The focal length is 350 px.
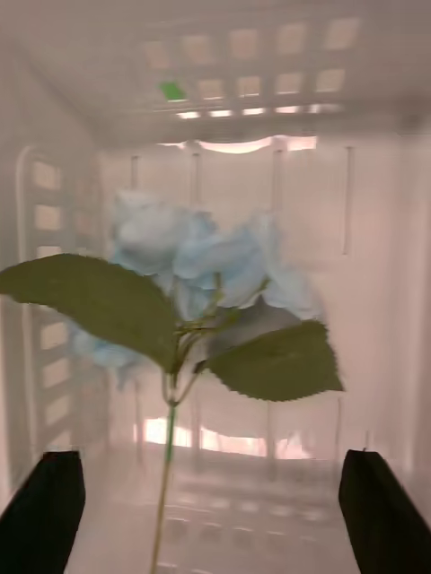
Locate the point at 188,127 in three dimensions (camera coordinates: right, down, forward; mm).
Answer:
(-19, -118, 259)

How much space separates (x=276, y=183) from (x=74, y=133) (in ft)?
0.471

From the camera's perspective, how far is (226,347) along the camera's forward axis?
0.885ft

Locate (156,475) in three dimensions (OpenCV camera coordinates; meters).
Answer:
(-0.048, 0.158, 0.292)

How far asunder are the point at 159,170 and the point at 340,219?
5.47 inches

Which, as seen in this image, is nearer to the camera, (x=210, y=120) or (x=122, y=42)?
(x=122, y=42)

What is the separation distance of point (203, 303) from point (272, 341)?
5.4 centimetres

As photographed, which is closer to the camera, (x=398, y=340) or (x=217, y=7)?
(x=217, y=7)

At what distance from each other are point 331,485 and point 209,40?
312 mm

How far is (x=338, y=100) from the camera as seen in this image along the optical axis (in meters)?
0.234

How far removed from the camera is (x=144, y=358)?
28.1 cm

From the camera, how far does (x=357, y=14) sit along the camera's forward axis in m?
0.168

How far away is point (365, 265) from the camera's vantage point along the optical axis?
0.248 m

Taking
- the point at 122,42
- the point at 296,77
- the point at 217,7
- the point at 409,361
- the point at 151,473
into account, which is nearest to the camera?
the point at 217,7

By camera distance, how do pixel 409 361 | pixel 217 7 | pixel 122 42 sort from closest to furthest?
pixel 217 7 → pixel 122 42 → pixel 409 361

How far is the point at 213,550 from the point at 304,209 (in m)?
0.255

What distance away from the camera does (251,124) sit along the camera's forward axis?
0.828 ft

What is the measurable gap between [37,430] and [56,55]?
0.221m

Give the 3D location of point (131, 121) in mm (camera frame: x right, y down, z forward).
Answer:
(-60, -122, 256)

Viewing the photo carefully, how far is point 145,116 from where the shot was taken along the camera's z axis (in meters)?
0.254

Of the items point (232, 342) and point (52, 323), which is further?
point (232, 342)

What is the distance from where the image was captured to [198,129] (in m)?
0.259

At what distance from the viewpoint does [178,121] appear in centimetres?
25.7
